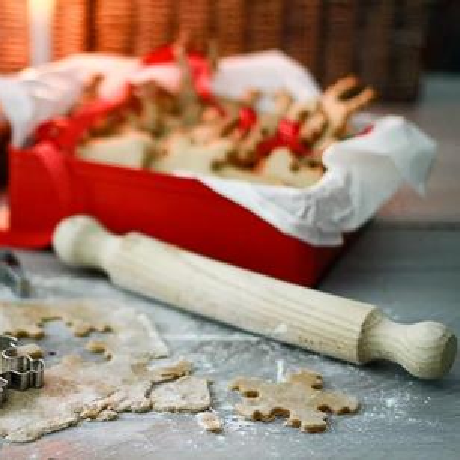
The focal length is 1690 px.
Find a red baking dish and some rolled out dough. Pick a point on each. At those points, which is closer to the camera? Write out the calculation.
Red baking dish: pixel (145, 212), depth ~ 125.6 cm
Rolled out dough: pixel (60, 379), depth ~ 107.8 cm
Depths: 107.8 < 125.6
Answer: rolled out dough
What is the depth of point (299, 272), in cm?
120.8
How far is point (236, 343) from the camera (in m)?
1.140
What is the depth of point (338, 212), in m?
1.196
